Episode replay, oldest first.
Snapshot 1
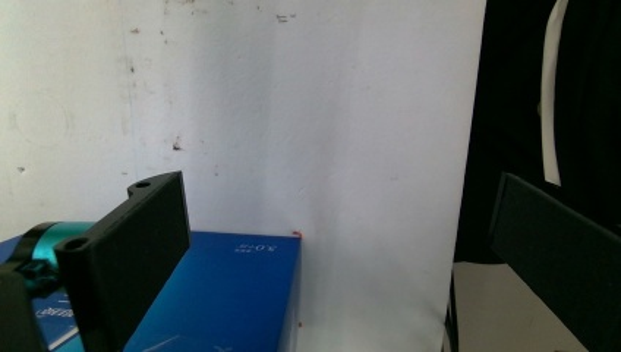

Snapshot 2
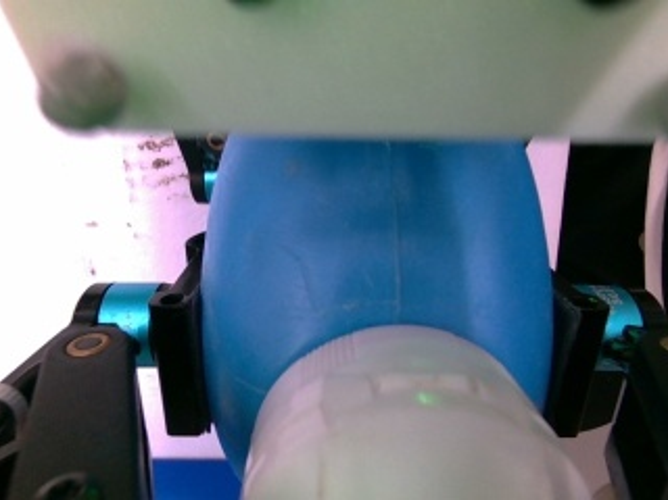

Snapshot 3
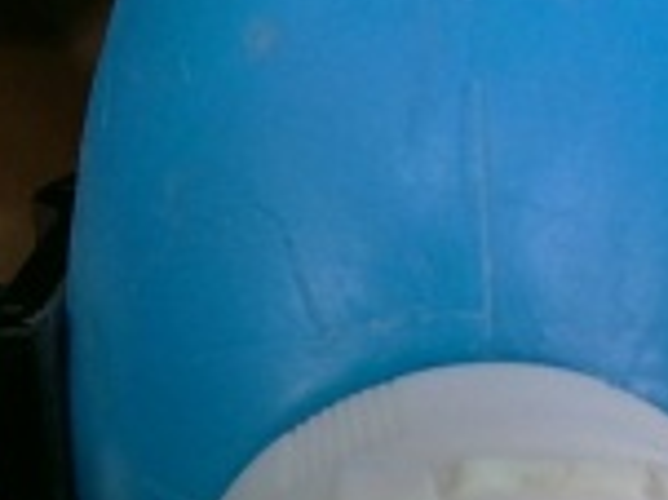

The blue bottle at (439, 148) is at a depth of 7.7 centimetres.
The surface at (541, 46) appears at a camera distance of 7.9 centimetres.
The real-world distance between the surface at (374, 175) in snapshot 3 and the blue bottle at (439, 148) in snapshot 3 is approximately 0.6 centimetres.
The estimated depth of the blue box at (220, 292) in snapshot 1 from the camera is 20.7 centimetres.
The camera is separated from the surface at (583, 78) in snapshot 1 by 30.3 centimetres.
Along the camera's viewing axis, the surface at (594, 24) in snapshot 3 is 8.1 centimetres out.
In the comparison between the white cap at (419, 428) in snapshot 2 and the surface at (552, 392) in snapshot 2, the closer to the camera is the white cap at (419, 428) in snapshot 2.
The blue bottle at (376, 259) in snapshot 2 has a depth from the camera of 7.5 centimetres.
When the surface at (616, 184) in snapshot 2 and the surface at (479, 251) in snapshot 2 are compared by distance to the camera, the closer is the surface at (479, 251) in snapshot 2.
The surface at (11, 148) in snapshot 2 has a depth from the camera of 26.3 centimetres.
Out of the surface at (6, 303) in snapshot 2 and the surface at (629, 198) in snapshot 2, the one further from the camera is the surface at (629, 198) in snapshot 2.
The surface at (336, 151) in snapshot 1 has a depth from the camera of 28.2 centimetres.
